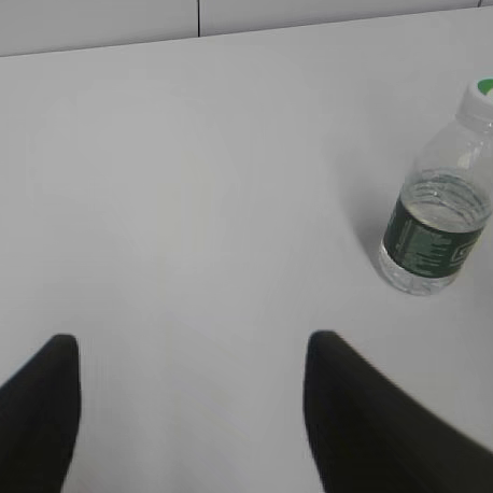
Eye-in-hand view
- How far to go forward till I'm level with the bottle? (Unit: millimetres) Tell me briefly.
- Roughly 232 millimeters ahead of the tips.
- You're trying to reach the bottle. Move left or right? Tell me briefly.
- My answer: right.
